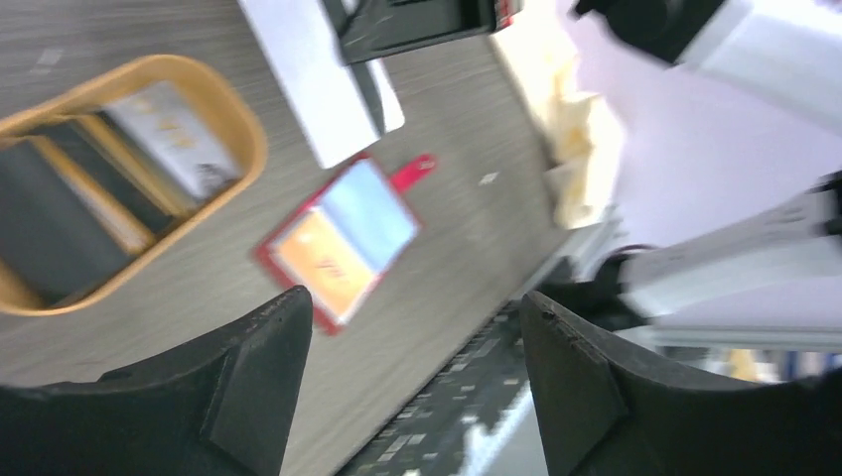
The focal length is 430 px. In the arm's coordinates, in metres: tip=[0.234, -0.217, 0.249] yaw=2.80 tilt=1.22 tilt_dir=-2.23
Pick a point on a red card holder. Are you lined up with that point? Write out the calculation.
Red card holder: pixel (288, 258)
Spot straight below the gripper: (214, 317)
Error right in the image: about 0.052 m
Error up in the image: about 0.051 m
Image right, in the arm's axes = (cos(yaw), sin(yaw)) = (cos(2.80), sin(2.80)) = (-0.942, 0.335)
Image up, in the arm's axes = (-sin(yaw), cos(yaw)) = (-0.335, -0.942)
Move = error right * image right + error up * image up = 0.052 * (-0.942, 0.335) + 0.051 * (-0.335, -0.942) = (-0.066, -0.031) m
Target = tip + move = (0.234, -0.217) + (-0.066, -0.031) = (0.168, -0.248) m
Length of the move = sqrt((-0.066)^2 + (-0.031)^2) = 0.073 m
Lined up (within 0.02 m)? 0.073 >= 0.02, so no
